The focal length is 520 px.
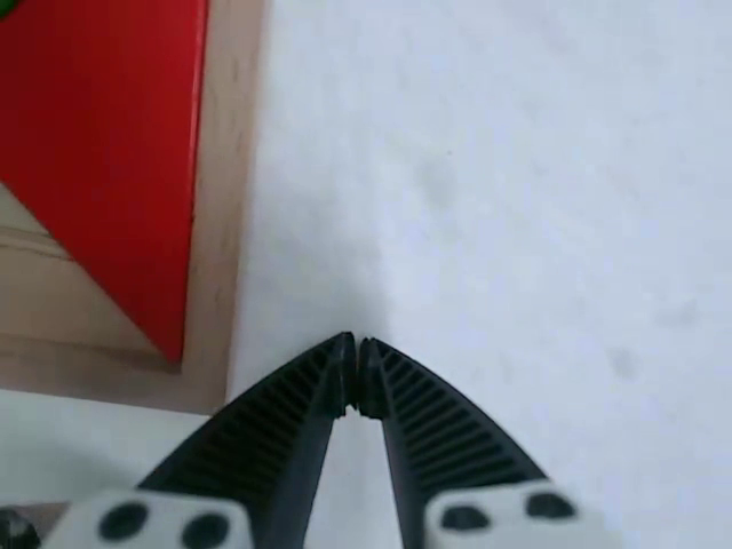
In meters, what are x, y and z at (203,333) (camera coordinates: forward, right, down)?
(0.120, -0.036, 0.015)

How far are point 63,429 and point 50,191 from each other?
6.6 cm

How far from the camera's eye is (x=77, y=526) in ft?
0.23

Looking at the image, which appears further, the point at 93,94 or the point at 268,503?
the point at 93,94

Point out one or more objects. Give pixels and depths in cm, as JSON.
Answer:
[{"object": "red triangle", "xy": [104, 150], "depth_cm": 10.4}]

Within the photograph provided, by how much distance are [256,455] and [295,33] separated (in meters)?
0.08

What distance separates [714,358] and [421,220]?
0.279 ft

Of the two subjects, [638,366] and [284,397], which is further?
[638,366]

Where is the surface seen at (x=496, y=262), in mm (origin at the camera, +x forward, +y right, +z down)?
(121, 32, -1)

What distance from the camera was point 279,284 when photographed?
0.12 m

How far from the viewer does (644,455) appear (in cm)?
14.5

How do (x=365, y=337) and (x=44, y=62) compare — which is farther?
(x=365, y=337)

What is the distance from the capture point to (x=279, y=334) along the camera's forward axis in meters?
0.13

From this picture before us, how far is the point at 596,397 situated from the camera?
13.7cm

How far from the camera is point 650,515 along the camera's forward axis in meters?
0.15

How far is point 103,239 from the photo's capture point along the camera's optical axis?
11.1 cm

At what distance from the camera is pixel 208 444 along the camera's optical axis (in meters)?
0.09

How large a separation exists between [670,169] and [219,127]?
0.318 ft
